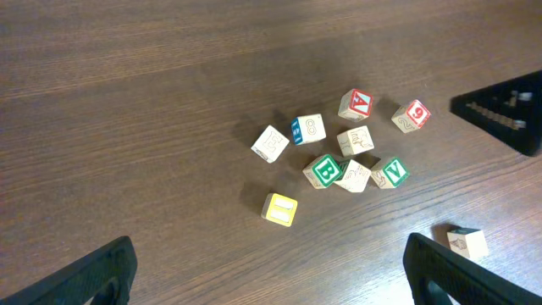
If I'm looking through this camera, how far away is the spot at (122, 158) in meters? A rough figure will do. Leave out the unit.
0.31
What depth would a depth sensor at the camera report for the spot at (102, 285) in meters? A rough figure will do. Leave out the unit.
0.08
how far away is the spot at (211, 253) from the camera in this shot
[meters] A rough figure will do. Leave out the unit.
0.31
Which one's further back, the spot at (100, 231) or the spot at (151, 32)?
spot at (151, 32)
